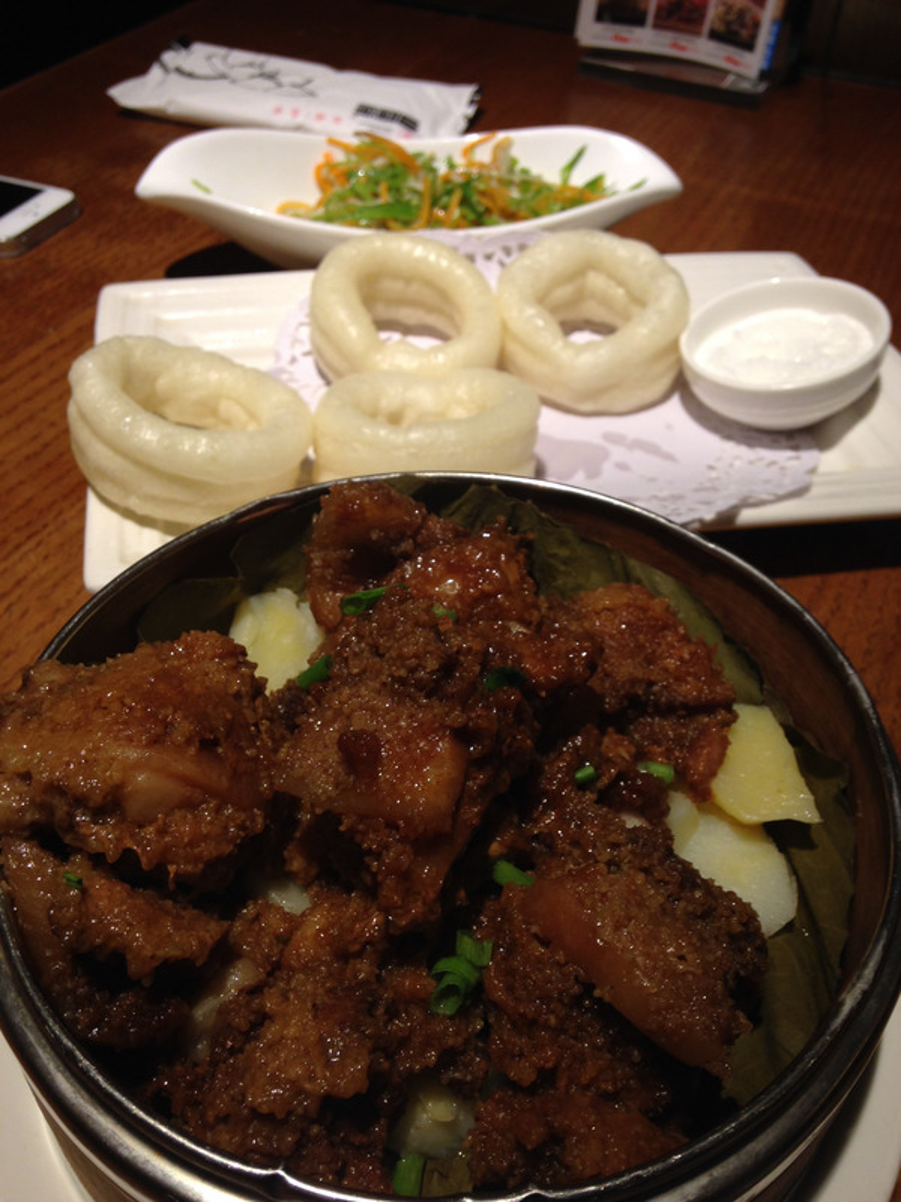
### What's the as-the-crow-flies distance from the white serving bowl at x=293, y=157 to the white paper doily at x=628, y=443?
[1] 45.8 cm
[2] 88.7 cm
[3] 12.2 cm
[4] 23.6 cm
[4] 23.6 cm

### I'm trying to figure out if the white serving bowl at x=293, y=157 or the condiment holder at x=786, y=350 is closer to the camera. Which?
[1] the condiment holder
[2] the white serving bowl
[1] the condiment holder

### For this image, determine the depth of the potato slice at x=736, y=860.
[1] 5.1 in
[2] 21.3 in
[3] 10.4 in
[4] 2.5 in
[3] 10.4 in

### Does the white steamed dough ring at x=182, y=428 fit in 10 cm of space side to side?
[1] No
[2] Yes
[2] Yes

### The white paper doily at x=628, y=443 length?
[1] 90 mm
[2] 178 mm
[2] 178 mm

